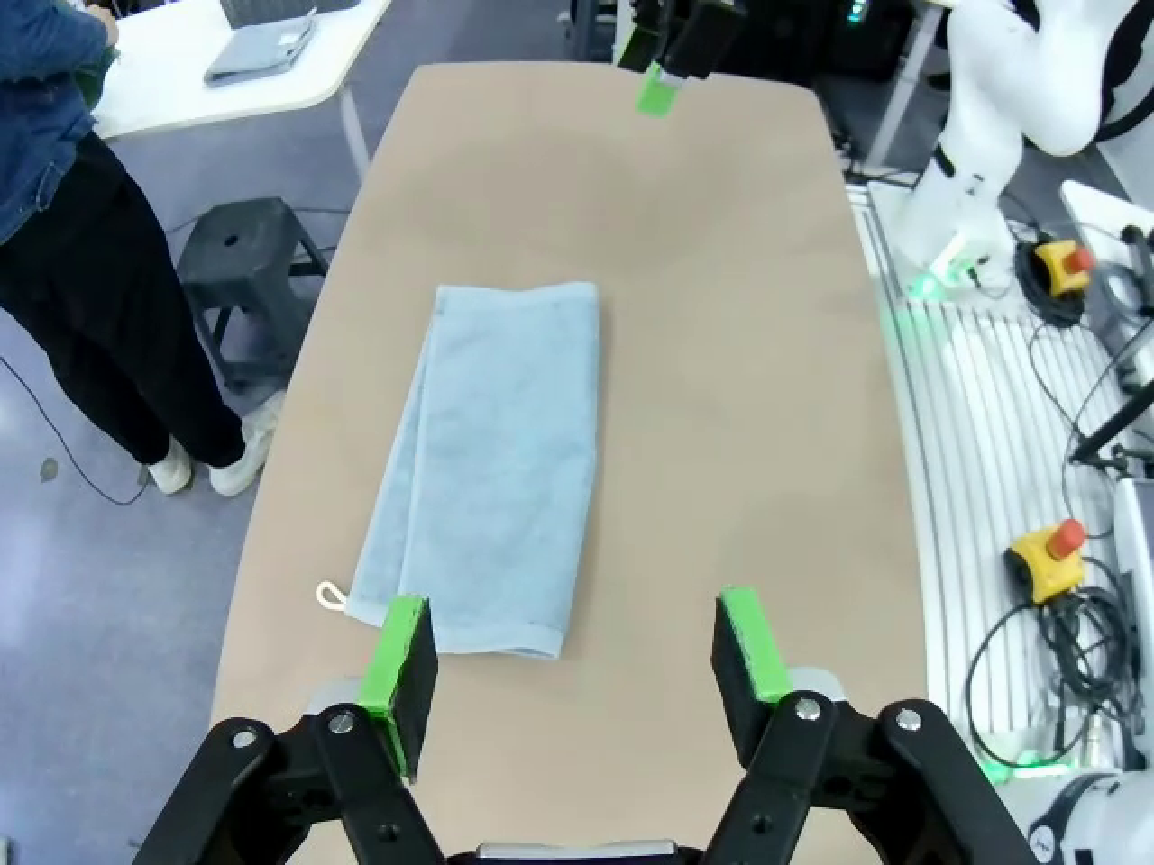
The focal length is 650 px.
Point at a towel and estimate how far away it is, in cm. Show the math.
Position in the image: (487, 487)
Opposite edges: (393, 445), (591, 481)
Size in the image = sqrt((591 - 393)^2 + (481 - 445)^2) = 201 px
True size: about 18.1 cm
Depth = focal length * true size / size in the image = 650 * 18.1 / 201 = 58.5 cm
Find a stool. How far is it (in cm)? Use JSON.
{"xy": [238, 262], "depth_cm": 130.4}
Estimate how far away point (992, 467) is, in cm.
72.2
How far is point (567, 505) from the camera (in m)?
0.547
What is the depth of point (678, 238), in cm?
68.8
